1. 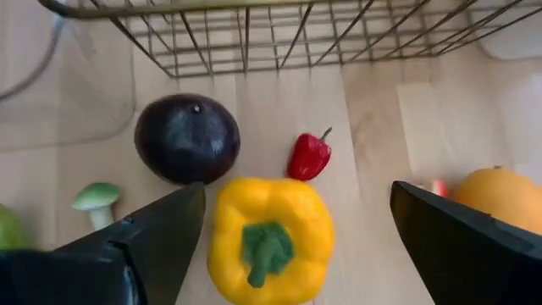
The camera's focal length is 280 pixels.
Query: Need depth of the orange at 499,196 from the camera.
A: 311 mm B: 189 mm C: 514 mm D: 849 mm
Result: B
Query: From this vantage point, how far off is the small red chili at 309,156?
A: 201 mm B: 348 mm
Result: A
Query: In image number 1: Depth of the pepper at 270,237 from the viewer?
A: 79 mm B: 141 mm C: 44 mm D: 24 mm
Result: B
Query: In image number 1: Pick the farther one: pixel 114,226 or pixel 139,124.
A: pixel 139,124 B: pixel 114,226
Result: A
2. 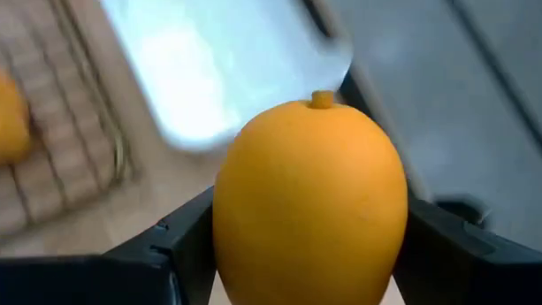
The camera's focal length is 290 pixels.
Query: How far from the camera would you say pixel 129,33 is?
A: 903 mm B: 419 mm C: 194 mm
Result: C
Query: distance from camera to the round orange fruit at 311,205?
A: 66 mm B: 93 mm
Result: A
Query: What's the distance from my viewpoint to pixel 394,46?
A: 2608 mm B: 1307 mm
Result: B
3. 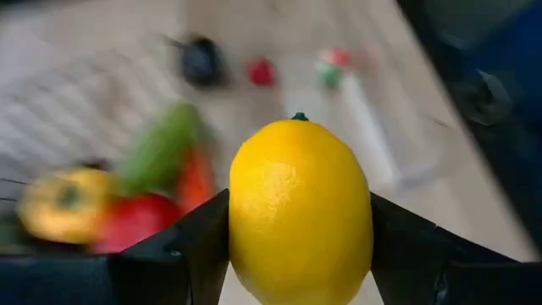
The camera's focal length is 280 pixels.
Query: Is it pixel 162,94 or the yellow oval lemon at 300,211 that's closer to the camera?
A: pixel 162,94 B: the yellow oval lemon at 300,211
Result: B
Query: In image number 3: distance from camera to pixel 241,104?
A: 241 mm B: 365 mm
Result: B
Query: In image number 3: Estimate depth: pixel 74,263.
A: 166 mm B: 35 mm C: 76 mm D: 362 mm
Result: B
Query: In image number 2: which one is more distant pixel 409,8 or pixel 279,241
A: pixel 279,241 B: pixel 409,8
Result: B
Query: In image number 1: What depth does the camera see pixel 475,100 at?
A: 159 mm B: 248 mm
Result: B
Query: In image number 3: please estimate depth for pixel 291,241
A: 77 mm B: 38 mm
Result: A
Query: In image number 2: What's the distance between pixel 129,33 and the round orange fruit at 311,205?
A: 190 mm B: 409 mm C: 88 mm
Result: A
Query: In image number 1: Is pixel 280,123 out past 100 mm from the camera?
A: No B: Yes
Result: B
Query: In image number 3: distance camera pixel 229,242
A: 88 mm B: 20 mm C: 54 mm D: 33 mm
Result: A
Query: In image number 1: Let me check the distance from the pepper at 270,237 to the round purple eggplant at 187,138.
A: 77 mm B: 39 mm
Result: A
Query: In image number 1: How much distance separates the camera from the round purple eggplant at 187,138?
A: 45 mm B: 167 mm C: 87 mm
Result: B
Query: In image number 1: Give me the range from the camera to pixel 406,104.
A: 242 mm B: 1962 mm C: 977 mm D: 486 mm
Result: A
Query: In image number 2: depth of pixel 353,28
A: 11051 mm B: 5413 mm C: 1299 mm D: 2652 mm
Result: C
